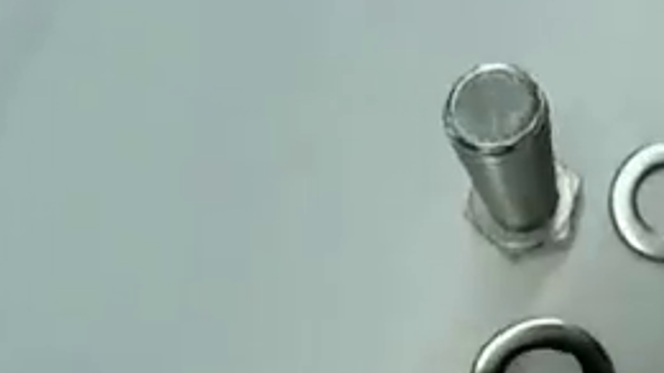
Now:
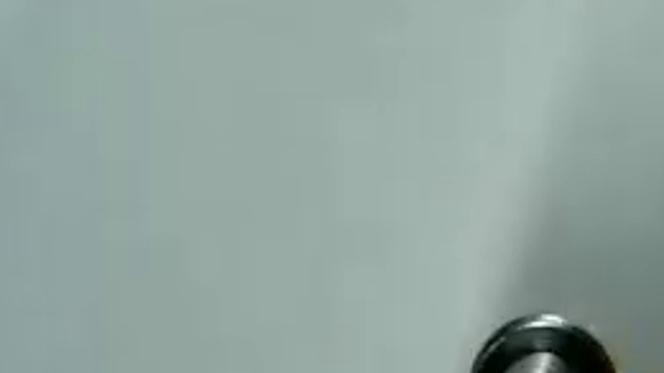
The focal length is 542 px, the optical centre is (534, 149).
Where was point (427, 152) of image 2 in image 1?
[431, 15]
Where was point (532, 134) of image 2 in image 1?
[520, 9]
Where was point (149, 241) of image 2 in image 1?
[171, 75]
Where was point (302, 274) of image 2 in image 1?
[299, 100]
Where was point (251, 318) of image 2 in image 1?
[241, 136]
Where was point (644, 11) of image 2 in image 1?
out of view
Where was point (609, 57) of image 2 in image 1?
out of view
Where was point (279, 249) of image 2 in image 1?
[285, 80]
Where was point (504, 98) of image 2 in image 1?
out of view
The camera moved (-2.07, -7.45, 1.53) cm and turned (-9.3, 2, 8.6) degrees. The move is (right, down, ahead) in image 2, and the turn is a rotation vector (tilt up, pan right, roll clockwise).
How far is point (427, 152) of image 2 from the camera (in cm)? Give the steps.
In image 1: (431, 15)
Lens distortion: small
Without the rotation = (431, 15) rotated by (9.3, -2, -8.6) degrees = (378, -64)
Disparity in y = -64 - 152 = -216 px
Pixels from centre = -64 - 149 = -213 px
Depth = (focal length * move down - pixels from centre * move ahead) / disparity = (542 * (-7.45) - (-213) * 1.53) / (-216) = (-4037.9 - (-325.89)) / (-216) = -3712.01 / (-216) = 17.2 cm
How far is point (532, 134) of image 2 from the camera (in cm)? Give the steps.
In image 1: (520, 9)
Lens distortion: small
Without the rotation = (520, 9) rotated by (9.3, -2, -8.6) degrees = (471, -85)
Disparity in y = -85 - 134 = -219 px
Pixels from centre = -85 - 149 = -234 px
Depth = (focal length * move down - pixels from centre * move ahead) / disparity = (542 * (-7.45) - (-234) * 1.53) / (-219) = (-4037.9 - (-358.02)) / (-219) = -3679.88 / (-219) = 16.8 cm
